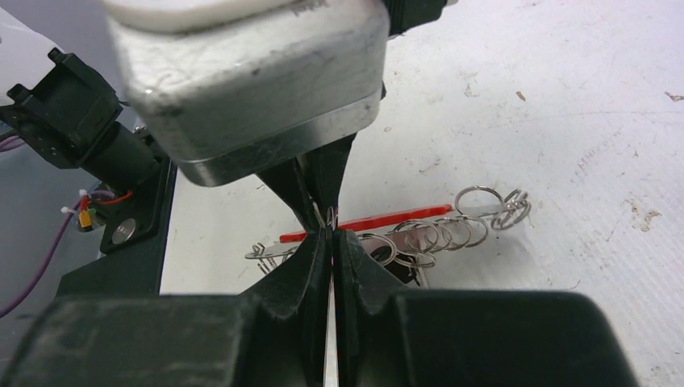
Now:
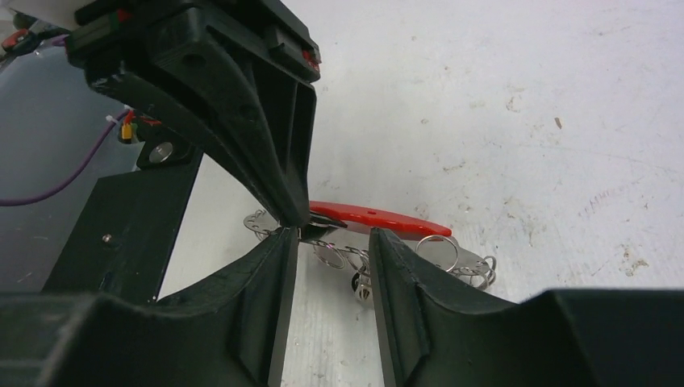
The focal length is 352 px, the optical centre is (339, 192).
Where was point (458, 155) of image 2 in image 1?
[430, 153]
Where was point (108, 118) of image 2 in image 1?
[64, 209]
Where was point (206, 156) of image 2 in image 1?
[173, 223]
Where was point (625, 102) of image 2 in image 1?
[579, 60]
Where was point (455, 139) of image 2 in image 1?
[423, 138]
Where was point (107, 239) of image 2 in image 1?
hidden
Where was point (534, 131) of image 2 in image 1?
[499, 110]
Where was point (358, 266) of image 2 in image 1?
hidden
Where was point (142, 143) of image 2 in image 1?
[103, 227]
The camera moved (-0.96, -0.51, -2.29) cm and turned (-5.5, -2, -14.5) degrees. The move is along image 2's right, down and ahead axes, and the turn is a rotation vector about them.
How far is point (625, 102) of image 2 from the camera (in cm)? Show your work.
In image 1: (579, 60)
Lens distortion: small
Corrected for the turn = (579, 60) rotated by (5.5, 2, 14.5) degrees = (638, 87)
Disparity in y = 87 - 102 = -15 px
Pixels from centre = 87 - 192 = -105 px
Depth = (focal length * move down - pixels from centre * move ahead) / disparity = (352 * (-0.51) - (-105) * (-2.29)) / (-15) = (-179.52 - 240.45) / (-15) = -419.97 / (-15) = 28.0 cm
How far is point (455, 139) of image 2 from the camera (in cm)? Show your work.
In image 1: (423, 138)
Lens distortion: small
Corrected for the turn = (423, 138) rotated by (5.5, 2, 14.5) degrees = (453, 128)
Disparity in y = 128 - 139 = -11 px
Pixels from centre = 128 - 192 = -64 px
Depth = (focal length * move down - pixels from centre * move ahead) / disparity = (352 * (-0.51) - (-64) * (-2.29)) / (-11) = (-179.52 - 146.56) / (-11) = -326.08 / (-11) = 29.6 cm
